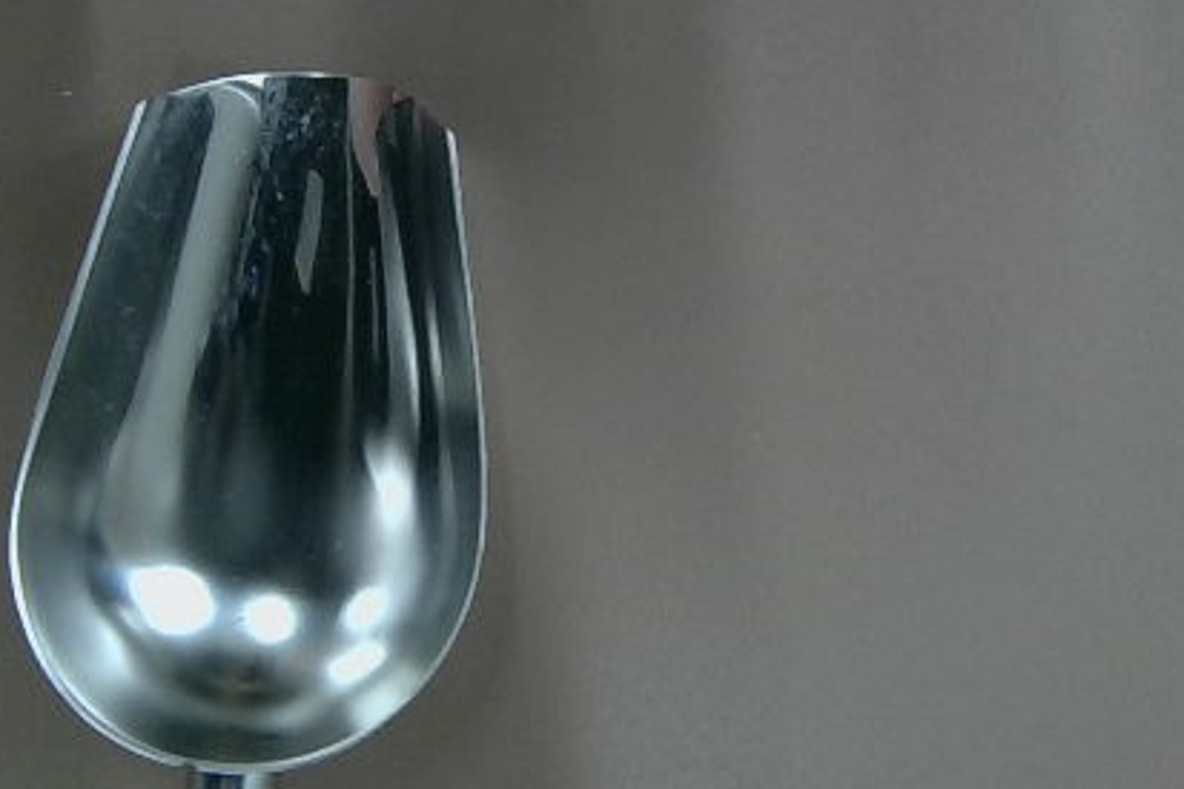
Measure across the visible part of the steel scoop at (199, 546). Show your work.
Actual size ≈ 9.5 cm
Endpoints: (12, 546), (480, 546)
Size in the image = 480 - 12 = 468 px
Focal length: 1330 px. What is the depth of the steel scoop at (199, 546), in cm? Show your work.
Depth = focal length * actual size / size in the image = 1330 * 9.5 / 468 = 27.0 cm
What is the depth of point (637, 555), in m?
0.305
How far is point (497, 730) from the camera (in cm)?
30.9
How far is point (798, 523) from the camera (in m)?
0.303
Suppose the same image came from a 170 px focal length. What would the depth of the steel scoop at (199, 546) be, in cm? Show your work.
Depth = focal length * actual size / size in the image = 170 * 9.5 / 468 = 3.5 cm
